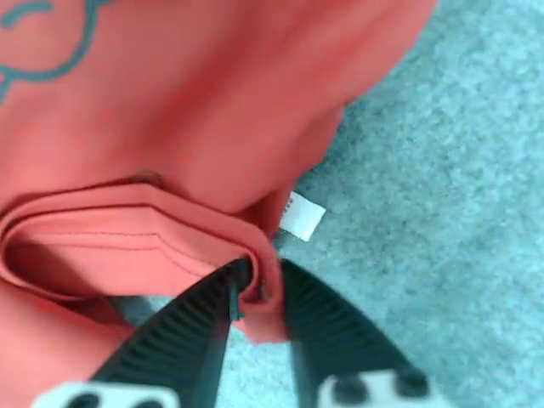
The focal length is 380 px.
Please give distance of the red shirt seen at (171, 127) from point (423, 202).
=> 91mm
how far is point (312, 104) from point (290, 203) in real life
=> 40mm
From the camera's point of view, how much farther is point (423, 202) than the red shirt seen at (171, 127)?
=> 21mm
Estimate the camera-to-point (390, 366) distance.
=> 81mm
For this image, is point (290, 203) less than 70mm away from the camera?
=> No
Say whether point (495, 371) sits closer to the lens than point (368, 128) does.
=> No
